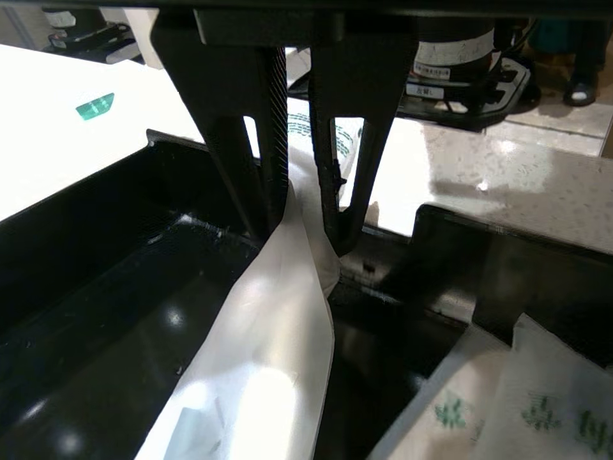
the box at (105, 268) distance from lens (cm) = 18.0
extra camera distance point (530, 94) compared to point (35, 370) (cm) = 143.0
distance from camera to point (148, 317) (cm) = 16.4
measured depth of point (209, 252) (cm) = 18.6
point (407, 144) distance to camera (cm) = 22.1
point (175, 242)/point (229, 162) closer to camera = point (229, 162)
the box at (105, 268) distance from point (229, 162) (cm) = 10.9
